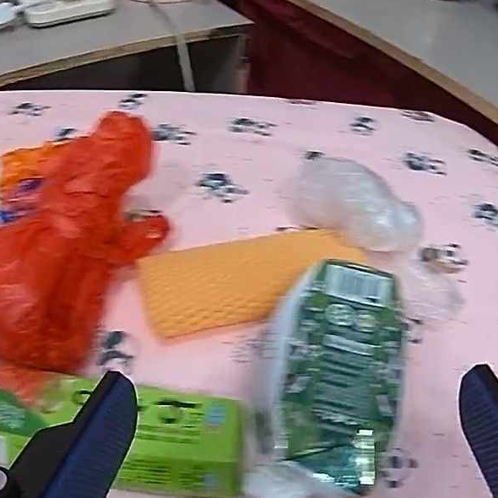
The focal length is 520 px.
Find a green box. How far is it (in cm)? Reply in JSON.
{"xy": [159, 433], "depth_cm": 21.7}
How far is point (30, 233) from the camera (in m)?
0.250
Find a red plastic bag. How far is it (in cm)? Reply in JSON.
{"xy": [49, 260], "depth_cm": 24.5}
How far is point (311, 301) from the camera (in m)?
0.265
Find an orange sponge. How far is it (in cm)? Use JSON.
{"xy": [235, 281], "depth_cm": 30.1}
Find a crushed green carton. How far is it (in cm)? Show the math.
Pixel: (336, 361)
Edges: (255, 380), (401, 399)
Span in the image = √((401 - 255)² + (399 - 380)²) = 147 px
True span ≈ 7.2 cm
Distance = focal length × true span / span in the image = 520 × 7.2 / 147 = 25.5 cm
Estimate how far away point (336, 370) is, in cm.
24.4
